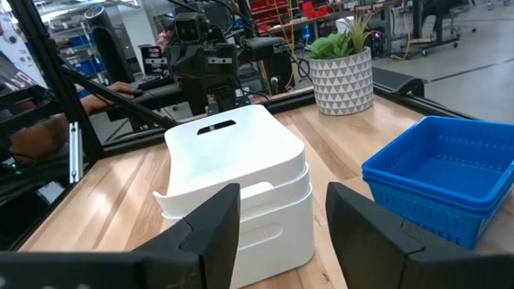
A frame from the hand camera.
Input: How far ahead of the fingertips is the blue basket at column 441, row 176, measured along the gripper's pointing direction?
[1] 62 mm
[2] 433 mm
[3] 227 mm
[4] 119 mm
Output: 3
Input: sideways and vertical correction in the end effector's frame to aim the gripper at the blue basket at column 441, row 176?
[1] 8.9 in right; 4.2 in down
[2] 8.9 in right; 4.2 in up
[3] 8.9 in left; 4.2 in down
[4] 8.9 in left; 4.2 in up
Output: 1
